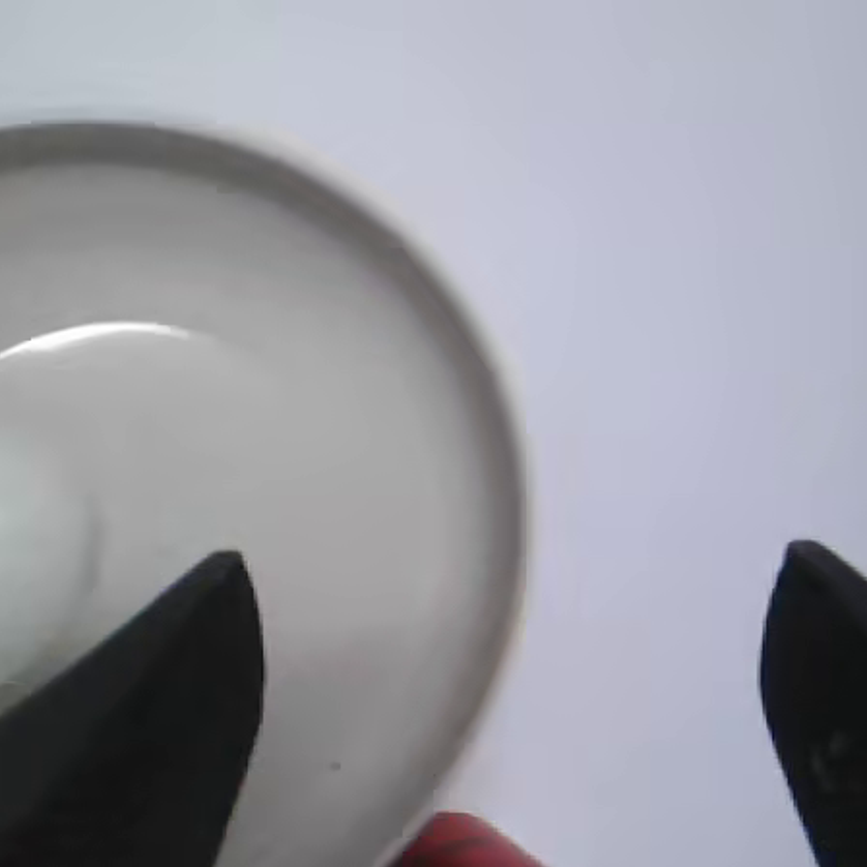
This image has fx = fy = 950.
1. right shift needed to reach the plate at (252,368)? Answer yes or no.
no
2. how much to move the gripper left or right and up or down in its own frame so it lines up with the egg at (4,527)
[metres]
0.123 m left, then 0.044 m down
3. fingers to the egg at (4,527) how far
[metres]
0.167 m
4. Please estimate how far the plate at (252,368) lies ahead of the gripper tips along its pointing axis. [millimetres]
143 mm
